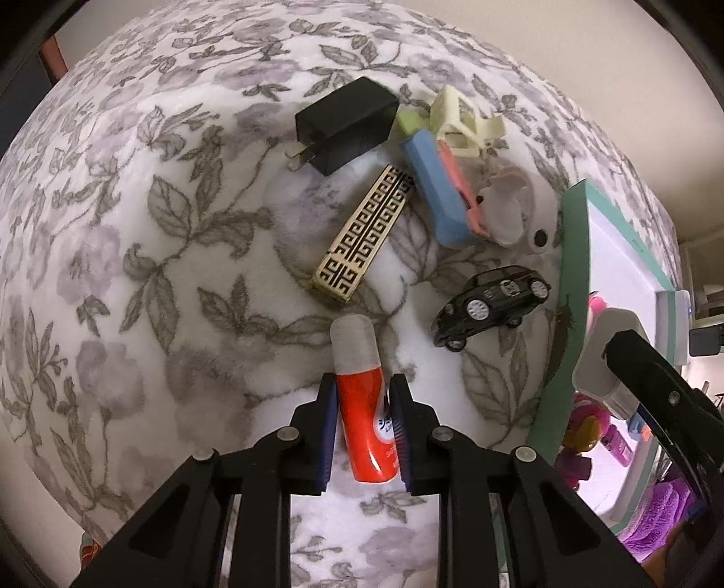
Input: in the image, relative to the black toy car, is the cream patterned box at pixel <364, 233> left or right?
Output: Left
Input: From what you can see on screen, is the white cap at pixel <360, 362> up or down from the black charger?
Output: Down
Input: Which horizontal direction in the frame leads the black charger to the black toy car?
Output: Right
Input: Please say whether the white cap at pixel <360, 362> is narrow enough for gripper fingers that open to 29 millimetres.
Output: Yes
